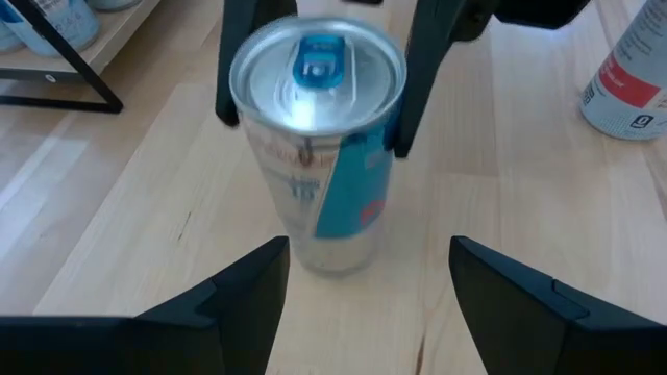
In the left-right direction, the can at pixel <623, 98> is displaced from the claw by 7in right.
